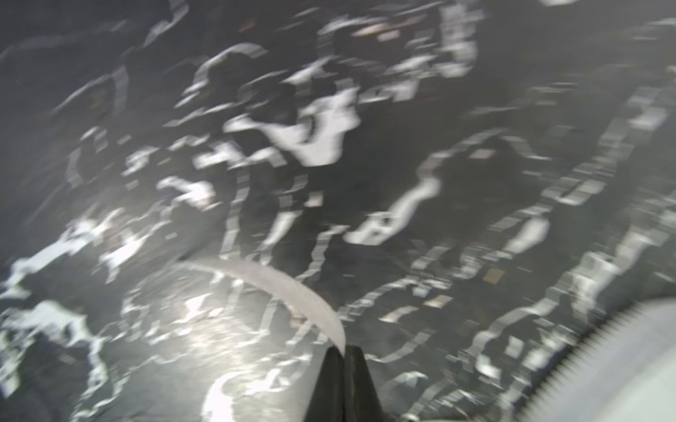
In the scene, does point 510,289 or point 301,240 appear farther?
point 510,289

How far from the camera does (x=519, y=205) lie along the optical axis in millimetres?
150

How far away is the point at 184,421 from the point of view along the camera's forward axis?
136 millimetres

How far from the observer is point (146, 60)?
11.4 centimetres

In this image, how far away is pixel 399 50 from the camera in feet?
0.423

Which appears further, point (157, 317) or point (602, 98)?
point (602, 98)

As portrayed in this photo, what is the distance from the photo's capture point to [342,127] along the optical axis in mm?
129

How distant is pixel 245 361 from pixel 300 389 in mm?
33

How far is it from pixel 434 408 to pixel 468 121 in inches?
6.12

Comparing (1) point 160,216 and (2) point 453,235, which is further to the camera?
(2) point 453,235

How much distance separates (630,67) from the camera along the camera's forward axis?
15.0 centimetres

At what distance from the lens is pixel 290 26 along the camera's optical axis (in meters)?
0.120

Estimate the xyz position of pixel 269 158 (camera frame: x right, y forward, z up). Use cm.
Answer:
(-3.1, 12.6, 2.3)

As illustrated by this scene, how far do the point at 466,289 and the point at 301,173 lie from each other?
0.111m

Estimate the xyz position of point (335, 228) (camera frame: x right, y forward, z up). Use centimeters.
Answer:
(-0.1, 13.5, -0.8)

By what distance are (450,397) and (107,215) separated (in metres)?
0.200

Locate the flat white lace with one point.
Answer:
(286, 282)

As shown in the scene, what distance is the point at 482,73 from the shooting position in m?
0.137
